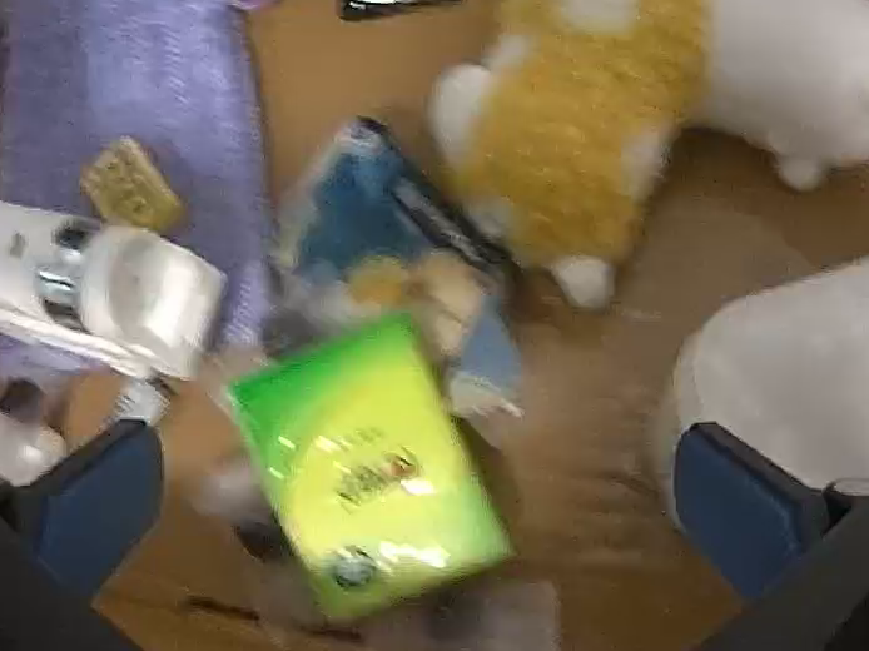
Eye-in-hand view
What width must the gripper clear to close on the green packet in cm? 4.9
In this picture, how far from the camera is the green packet in cm? 21.7
